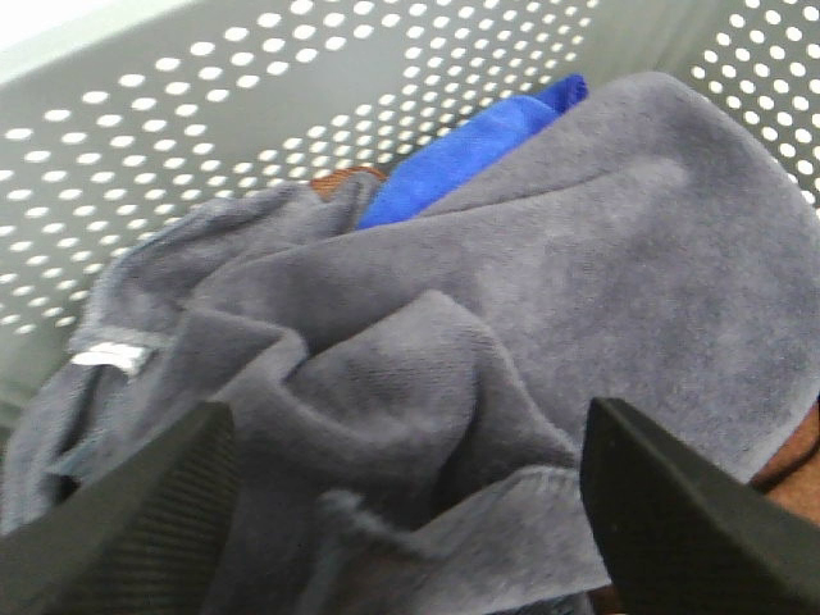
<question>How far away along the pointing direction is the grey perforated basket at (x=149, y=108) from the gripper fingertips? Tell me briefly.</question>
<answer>Close to 3.4 inches.</answer>
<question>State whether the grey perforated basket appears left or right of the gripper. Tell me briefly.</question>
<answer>For the grey perforated basket, it's left.</answer>
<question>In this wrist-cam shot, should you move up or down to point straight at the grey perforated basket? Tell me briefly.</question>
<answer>Go up.</answer>
